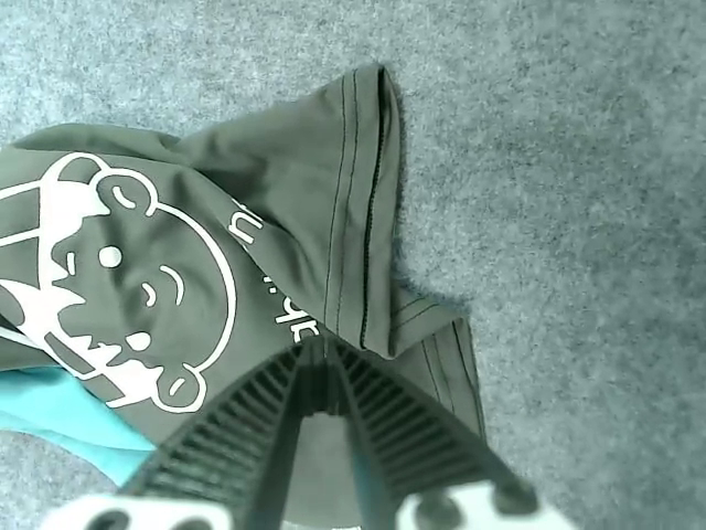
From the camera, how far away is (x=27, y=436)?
0.940 ft

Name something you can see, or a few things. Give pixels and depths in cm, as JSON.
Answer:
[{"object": "olive shirt", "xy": [220, 243], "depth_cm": 24.0}, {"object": "teal shirt", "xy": [55, 415], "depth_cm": 24.7}]

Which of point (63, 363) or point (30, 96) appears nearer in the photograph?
point (63, 363)

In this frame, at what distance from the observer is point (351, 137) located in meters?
0.25

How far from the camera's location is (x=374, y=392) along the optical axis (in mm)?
106

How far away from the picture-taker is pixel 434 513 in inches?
2.89

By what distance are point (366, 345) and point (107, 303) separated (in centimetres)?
11.9

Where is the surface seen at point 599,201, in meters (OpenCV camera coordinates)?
(0.122, -0.032, 0.246)

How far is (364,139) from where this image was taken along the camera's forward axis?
0.25 metres

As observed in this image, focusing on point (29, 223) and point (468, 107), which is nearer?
point (29, 223)

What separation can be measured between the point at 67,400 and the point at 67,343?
0.116 ft

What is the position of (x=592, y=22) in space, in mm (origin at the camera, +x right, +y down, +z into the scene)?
(116, -117, 240)

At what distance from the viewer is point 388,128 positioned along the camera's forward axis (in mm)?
249

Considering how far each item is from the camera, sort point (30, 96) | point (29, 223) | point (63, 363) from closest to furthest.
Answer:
1. point (29, 223)
2. point (63, 363)
3. point (30, 96)

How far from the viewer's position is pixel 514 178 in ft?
0.82

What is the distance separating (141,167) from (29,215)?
50 mm

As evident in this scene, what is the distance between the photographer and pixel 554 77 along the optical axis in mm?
244

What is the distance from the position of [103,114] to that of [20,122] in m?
0.05
